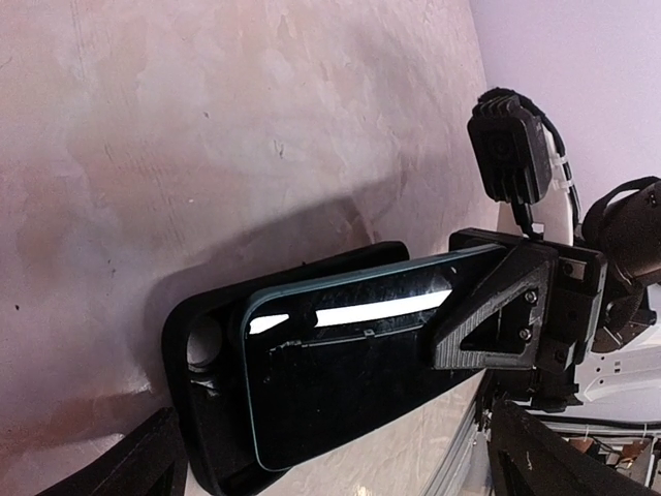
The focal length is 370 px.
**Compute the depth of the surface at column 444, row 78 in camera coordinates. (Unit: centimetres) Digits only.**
33.4

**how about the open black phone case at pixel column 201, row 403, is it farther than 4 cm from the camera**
Yes

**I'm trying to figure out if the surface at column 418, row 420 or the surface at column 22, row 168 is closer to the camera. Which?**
surface at column 22, row 168

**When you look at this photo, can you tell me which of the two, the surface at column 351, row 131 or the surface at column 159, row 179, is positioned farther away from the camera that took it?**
surface at column 351, row 131

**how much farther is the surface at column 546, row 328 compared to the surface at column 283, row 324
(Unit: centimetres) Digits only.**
6.5

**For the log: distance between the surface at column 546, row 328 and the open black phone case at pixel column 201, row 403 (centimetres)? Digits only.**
17.4

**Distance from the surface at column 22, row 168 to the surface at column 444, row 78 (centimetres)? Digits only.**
36.5

